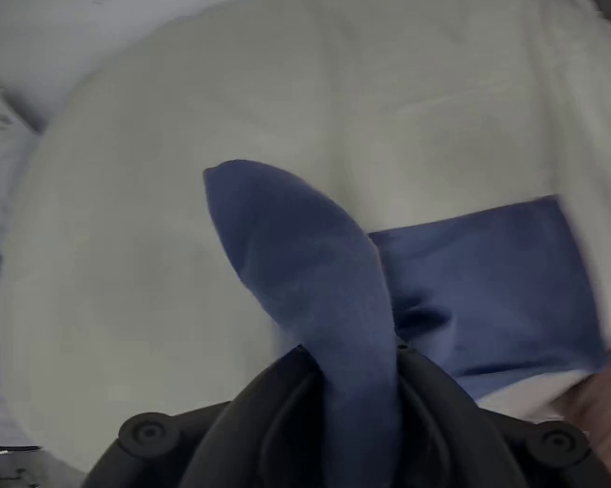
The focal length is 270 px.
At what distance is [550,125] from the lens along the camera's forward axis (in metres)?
0.210

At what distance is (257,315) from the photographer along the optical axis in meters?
0.239

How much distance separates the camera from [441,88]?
0.871 ft

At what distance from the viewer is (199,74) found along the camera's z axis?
41.4cm

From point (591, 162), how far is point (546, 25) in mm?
385

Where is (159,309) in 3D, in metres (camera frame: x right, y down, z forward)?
(-0.165, 0.074, 0.269)

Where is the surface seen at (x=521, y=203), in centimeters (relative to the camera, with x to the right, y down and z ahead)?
(21.5, -3.9, 20.4)

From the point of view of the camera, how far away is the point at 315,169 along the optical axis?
0.885ft

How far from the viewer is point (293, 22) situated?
1.352 feet

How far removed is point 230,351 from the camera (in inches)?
9.28

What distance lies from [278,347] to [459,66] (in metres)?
0.415

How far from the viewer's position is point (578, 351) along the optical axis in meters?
0.149

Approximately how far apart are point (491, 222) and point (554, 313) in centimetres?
11.4

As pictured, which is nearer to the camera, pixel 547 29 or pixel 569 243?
pixel 569 243

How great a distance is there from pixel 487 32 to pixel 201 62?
21.49 inches

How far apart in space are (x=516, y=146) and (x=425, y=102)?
0.405 ft

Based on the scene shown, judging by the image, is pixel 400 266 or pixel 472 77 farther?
pixel 472 77

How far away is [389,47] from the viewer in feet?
1.023

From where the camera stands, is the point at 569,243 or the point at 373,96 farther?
the point at 373,96

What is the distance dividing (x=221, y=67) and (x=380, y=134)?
34.1 centimetres

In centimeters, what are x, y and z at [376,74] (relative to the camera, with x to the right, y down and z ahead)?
(8.7, -22.7, 29.7)
